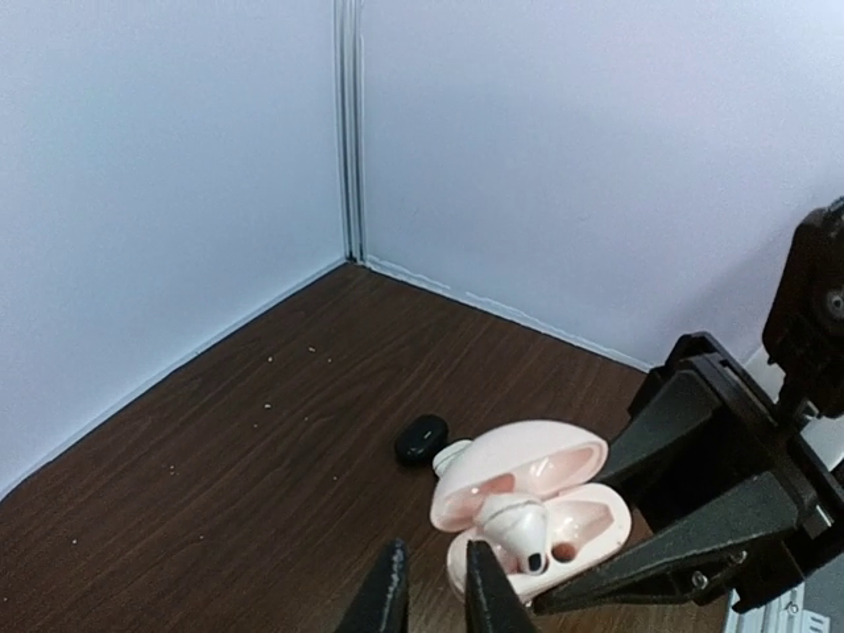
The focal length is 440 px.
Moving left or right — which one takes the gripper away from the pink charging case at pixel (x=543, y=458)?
left
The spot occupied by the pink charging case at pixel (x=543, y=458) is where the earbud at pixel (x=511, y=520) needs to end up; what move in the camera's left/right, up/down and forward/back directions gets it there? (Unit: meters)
right by 0.009m, up by 0.013m, forward by 0.006m
